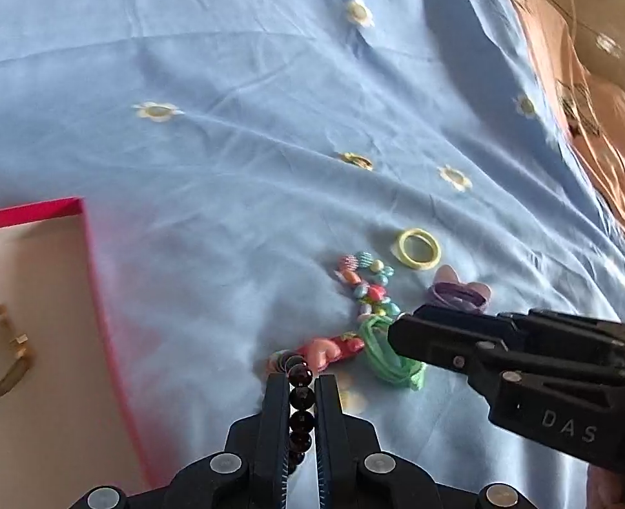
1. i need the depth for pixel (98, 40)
About 34.6 cm from the camera.
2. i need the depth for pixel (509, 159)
About 56.5 cm from the camera.
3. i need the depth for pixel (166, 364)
About 20.5 cm from the camera.
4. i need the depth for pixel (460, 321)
About 19.1 cm from the camera.
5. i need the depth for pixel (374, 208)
About 34.4 cm from the camera.
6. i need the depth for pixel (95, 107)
About 33.1 cm from the camera.
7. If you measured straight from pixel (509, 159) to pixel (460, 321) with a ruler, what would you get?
That's roughly 48.0 cm.
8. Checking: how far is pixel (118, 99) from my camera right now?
Depth: 34.8 cm.
